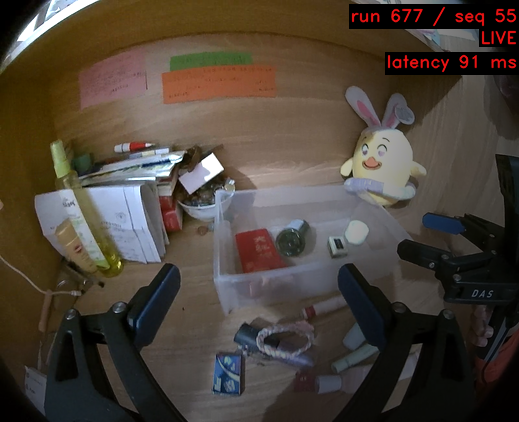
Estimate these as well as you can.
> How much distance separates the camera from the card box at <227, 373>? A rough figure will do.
The camera is 0.15 metres from the card box at <227, 373>.
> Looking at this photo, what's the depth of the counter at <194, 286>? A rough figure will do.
About 0.25 metres from the camera.
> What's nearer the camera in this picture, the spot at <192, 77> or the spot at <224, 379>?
The spot at <224, 379> is closer.
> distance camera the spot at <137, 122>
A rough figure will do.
The depth is 0.29 metres.
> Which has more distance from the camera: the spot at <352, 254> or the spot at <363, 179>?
The spot at <363, 179>, it's more distant.
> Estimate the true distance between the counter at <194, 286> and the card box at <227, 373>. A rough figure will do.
Around 0.13 metres, point to point.
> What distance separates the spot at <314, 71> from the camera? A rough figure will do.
0.32 metres.
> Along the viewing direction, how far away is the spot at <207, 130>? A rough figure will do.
0.34 metres.
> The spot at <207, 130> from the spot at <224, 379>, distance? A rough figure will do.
About 0.38 metres apart.
